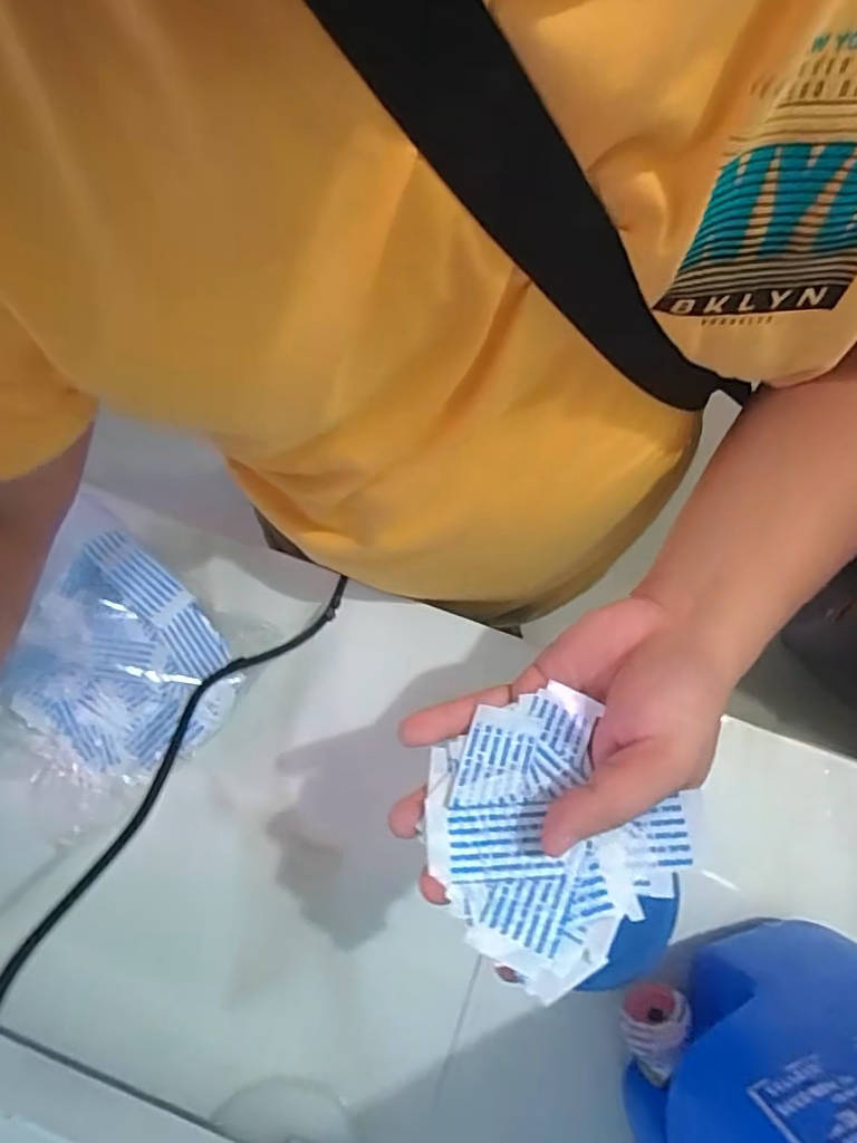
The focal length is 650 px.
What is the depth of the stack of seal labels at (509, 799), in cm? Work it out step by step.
Edges: (551, 682), (551, 1004)
True size ≈ 13.7 cm
Size in the image = 1004 − 682 = 322 px
Depth = focal length × true size / size in the image = 650 × 13.7 / 322 = 27.7 cm
